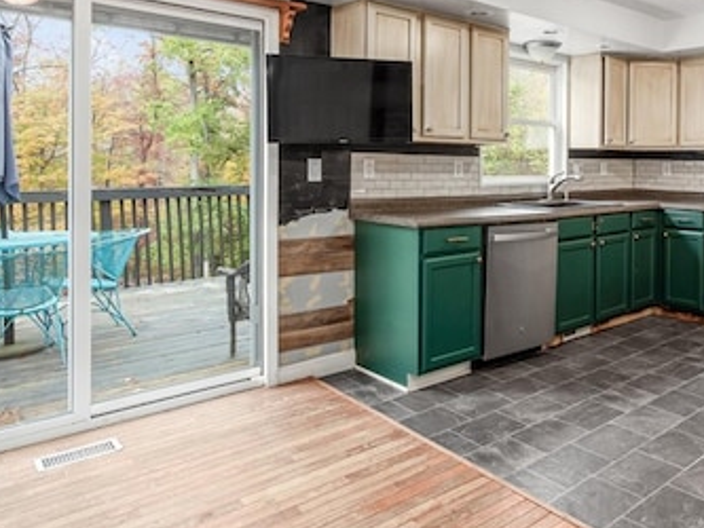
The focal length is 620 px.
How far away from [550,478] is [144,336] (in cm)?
267

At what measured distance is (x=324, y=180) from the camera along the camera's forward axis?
3778mm

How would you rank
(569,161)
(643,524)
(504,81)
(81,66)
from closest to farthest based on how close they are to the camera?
1. (643,524)
2. (81,66)
3. (504,81)
4. (569,161)

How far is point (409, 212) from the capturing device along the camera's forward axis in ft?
12.9

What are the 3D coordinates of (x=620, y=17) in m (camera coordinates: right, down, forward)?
(1.95, -1.80, 4.08)

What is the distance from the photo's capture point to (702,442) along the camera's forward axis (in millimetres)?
2658

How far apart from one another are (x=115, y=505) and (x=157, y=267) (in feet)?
6.43

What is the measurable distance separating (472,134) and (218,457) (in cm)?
230

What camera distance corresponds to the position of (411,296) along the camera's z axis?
3.48 meters

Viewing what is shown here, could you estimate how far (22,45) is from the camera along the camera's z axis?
10.3ft

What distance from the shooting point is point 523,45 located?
458 centimetres

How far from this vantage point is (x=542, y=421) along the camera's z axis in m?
3.03

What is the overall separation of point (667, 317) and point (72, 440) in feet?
13.3

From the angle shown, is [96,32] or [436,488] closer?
[436,488]

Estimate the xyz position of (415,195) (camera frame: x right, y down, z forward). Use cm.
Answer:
(44, -47, 414)

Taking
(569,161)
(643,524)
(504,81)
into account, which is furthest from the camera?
(569,161)

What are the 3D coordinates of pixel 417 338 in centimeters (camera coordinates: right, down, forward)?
(38, 40, 347)

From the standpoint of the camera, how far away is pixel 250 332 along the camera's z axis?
12.9 ft

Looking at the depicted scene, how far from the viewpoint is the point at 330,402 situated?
3.48m

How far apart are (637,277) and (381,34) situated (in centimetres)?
271

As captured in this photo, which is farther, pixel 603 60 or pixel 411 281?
pixel 603 60

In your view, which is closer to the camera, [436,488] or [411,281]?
[436,488]

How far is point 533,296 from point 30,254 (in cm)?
275
